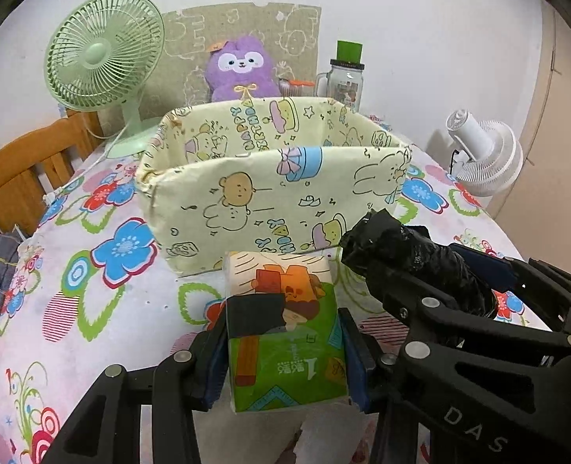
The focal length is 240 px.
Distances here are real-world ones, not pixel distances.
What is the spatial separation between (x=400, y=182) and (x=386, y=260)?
95 millimetres

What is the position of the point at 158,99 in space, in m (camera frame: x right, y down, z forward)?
(-0.303, -0.325, 0.462)

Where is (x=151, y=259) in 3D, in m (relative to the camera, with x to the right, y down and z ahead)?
(-0.124, 0.024, 0.198)

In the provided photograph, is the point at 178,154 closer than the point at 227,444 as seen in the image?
No

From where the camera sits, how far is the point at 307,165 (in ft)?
0.465

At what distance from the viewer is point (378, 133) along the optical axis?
0.189 metres

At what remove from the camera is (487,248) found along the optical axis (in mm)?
225

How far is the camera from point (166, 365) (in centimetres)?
6.5

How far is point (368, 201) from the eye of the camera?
182 millimetres

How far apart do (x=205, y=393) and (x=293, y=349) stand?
3.7cm

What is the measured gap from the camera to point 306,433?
92 mm

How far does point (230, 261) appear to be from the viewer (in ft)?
0.344

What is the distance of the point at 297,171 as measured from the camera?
14.2 centimetres

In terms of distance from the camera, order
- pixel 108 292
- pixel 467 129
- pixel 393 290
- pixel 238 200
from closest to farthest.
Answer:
pixel 393 290 < pixel 238 200 < pixel 108 292 < pixel 467 129

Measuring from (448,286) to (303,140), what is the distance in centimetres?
23.6

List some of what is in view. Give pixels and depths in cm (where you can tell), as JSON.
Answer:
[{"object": "green desk fan", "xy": [104, 53]}, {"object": "purple plush toy", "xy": [240, 72], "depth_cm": 38.5}, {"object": "pale yellow cartoon-print fabric box", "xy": [273, 202], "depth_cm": 15.4}, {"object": "flower-patterned tablecloth", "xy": [96, 320], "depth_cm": 14.8}]

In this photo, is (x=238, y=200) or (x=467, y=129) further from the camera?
(x=467, y=129)

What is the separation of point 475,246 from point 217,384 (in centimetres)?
30.1
